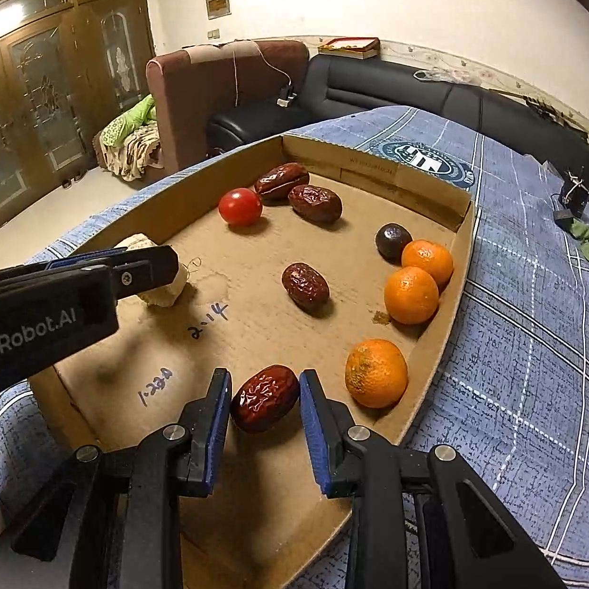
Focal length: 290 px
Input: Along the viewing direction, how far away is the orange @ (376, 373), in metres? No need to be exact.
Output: 0.11 m
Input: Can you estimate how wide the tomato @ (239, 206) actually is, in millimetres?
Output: 32 mm
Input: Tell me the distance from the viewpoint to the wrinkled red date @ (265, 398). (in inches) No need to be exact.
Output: 4 in
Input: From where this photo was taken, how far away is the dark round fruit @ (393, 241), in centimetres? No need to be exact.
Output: 18 cm
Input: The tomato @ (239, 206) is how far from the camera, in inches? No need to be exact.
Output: 8 in
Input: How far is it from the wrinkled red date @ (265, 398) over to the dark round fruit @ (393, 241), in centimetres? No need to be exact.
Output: 14 cm
